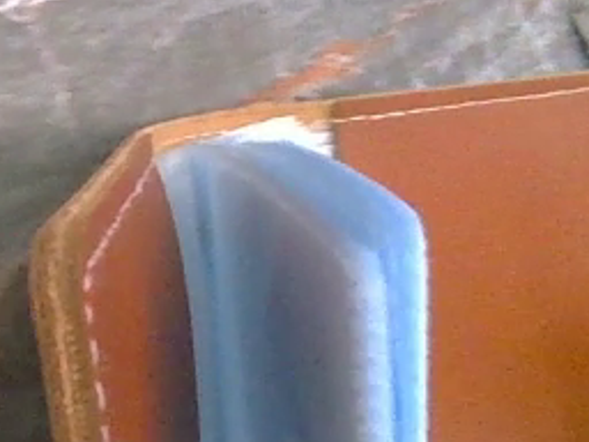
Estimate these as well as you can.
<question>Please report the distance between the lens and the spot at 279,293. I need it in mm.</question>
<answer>I'd say 100 millimeters.</answer>
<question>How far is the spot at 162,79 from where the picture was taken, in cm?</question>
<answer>12.6 centimeters from the camera.</answer>
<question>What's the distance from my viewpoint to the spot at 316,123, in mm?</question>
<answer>Maybe 135 millimeters.</answer>
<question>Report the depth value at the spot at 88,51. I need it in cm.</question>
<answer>The depth is 11.7 centimeters.</answer>
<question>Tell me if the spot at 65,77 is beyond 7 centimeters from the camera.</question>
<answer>yep</answer>
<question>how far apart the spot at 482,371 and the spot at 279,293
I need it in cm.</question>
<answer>Roughly 6.4 centimeters.</answer>
